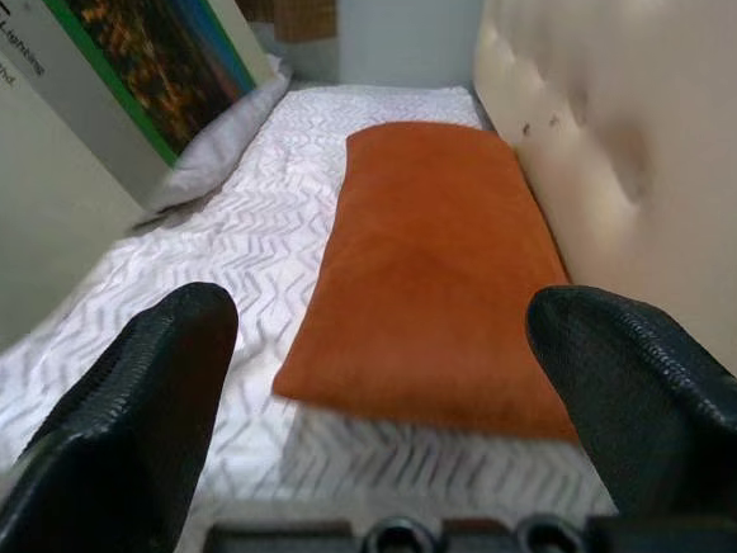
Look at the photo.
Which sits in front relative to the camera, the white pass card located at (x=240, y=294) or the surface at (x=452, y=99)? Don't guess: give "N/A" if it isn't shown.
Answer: N/A
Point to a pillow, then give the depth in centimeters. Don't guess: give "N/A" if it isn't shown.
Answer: (x=426, y=266), 41.9 cm
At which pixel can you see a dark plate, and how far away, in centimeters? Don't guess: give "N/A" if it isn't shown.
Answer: N/A
